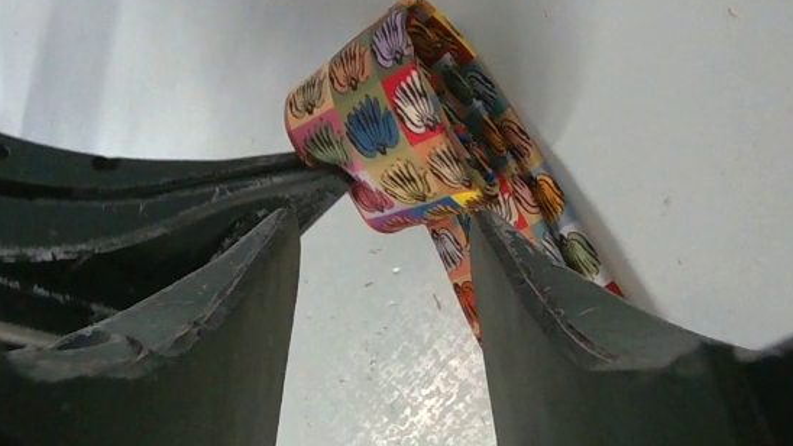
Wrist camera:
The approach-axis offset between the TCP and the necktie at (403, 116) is 5.1 cm.
